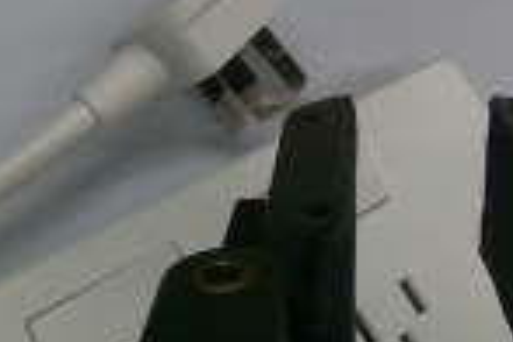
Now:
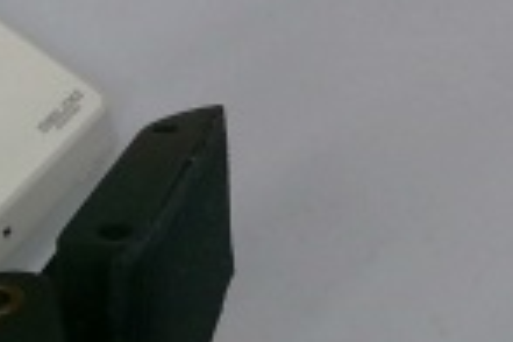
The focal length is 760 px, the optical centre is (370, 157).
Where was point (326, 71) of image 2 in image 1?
out of view
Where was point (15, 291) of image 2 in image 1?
on the gripper
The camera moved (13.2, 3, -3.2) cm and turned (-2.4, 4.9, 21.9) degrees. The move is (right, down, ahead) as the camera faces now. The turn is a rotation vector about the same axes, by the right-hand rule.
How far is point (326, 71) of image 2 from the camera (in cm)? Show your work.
In image 1: out of view, so can't triangulate
Depth ≈ 25.1 cm
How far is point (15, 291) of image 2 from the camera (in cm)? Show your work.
In image 1: it moves with the camera, so can't triangulate
Depth ≈ 7.2 cm
